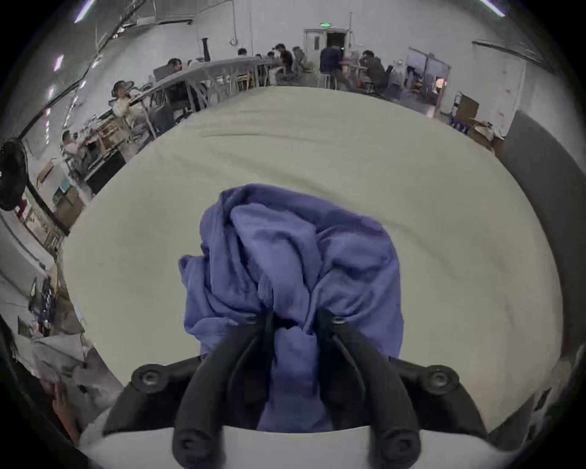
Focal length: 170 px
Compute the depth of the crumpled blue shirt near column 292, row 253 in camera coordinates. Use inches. 4.1
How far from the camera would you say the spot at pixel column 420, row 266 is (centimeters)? 18.6
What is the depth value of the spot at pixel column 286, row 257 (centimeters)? 10.2
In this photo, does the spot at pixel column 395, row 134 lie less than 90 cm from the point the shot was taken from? Yes
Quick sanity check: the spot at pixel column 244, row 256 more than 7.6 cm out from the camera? Yes
